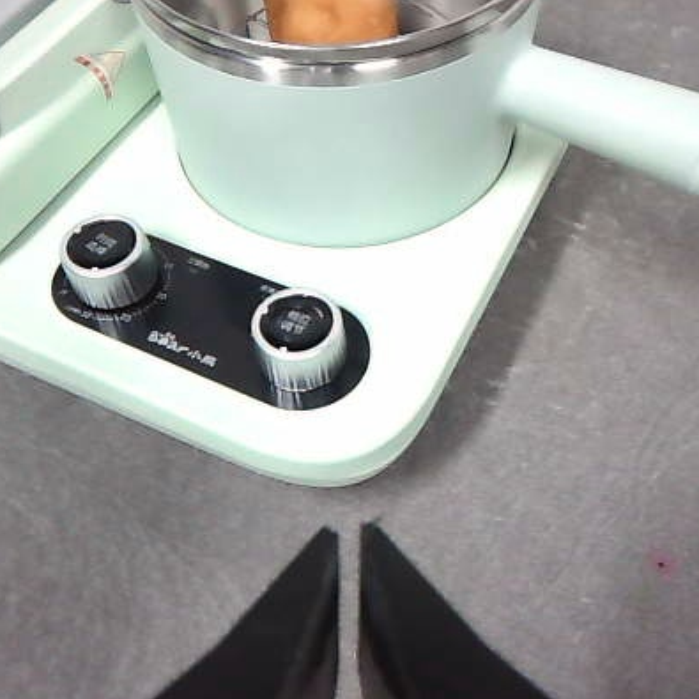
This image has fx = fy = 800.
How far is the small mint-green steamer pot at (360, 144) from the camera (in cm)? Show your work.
Real size ~ 19.4 cm
Edge pixels: (161, 92), (698, 92)
Apparent size = 698 - 161 = 537 px
Depth = focal length * real size / apparent size = 800 * 19.4 / 537 = 28.9 cm
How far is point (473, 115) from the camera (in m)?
0.292
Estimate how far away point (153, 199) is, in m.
0.347
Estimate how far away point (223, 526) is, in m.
0.320
